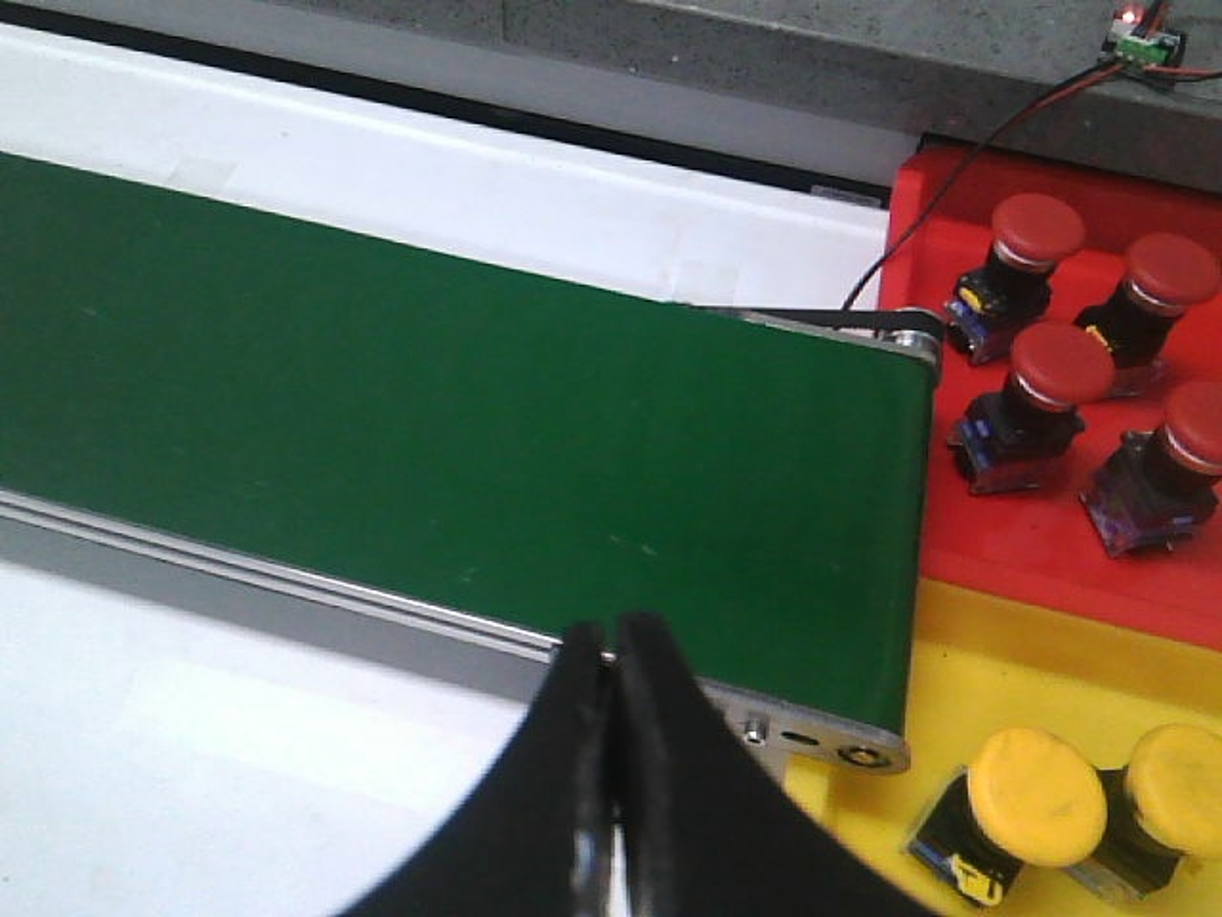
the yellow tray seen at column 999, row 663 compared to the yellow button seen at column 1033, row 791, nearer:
The yellow button
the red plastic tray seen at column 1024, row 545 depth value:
0.398 m
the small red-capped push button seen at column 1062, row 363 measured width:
0.036 m
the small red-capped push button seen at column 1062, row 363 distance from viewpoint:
0.358 m
